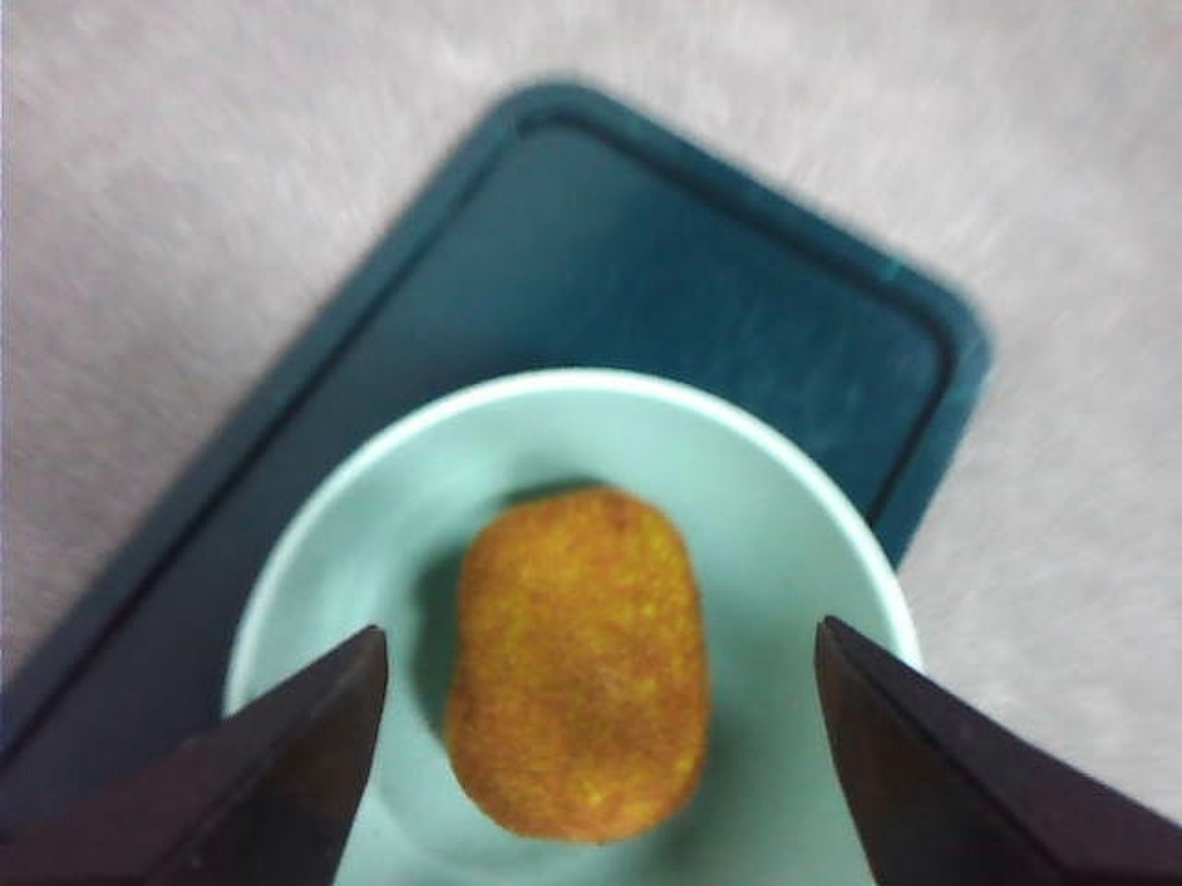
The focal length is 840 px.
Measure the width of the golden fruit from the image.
0.051 meters
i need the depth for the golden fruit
0.161 meters
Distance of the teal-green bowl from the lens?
0.170 meters
